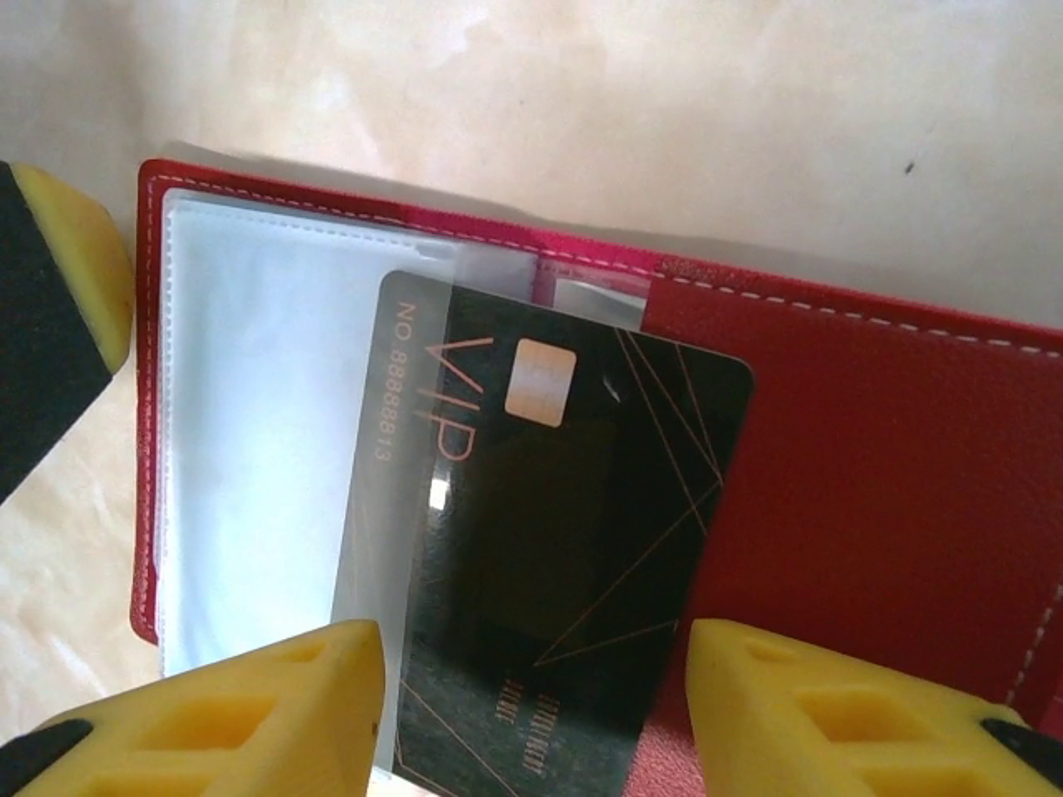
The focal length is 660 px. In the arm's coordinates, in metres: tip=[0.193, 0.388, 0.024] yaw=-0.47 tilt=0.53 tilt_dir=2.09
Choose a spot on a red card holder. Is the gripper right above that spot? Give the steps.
Red card holder: at (862, 449)
Spot straight below the gripper: (555, 630)
Gap right in the picture ≈ 0.040 m
Gap up in the picture ≈ 0.032 m
Picture right, in the arm's axes = (cos(yaw), sin(yaw)) = (cos(-0.47), sin(-0.47)) = (0.892, -0.453)
Picture up, in the arm's axes = (-sin(yaw), cos(yaw)) = (0.453, 0.892)
Move = gap right * picture right + gap up * picture up = 0.040 * (0.892, -0.453) + 0.032 * (0.453, 0.892) = (0.050, 0.010) m
Goal = tip + move = (0.193, 0.388) + (0.050, 0.010) = (0.243, 0.398) m
Distance to move = sqrt(0.050^2 + 0.010^2) = 0.051 m
Lined up (within 0.02 m)? 0.051 >= 0.02, so no
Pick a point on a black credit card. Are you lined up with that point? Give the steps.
Black credit card: at (547, 500)
Spot straight below the gripper: (555, 630)
Gap right in the picture ≈ -0.001 m
Gap up in the picture ≈ 0.021 m
Picture right, in the arm's axes = (cos(yaw), sin(yaw)) = (cos(-0.47), sin(-0.47)) = (0.892, -0.453)
Picture up, in the arm's axes = (-sin(yaw), cos(yaw)) = (0.453, 0.892)
Move = gap right * picture right + gap up * picture up = -0.001 * (0.892, -0.453) + 0.021 * (0.453, 0.892) = (0.009, 0.019) m
Goal = tip + move = (0.193, 0.388) + (0.009, 0.019) = (0.202, 0.407) m
Distance to move = sqrt(0.009^2 + 0.019^2) = 0.021 m
Lined up (within 0.02 m)? 0.021 >= 0.02, so no
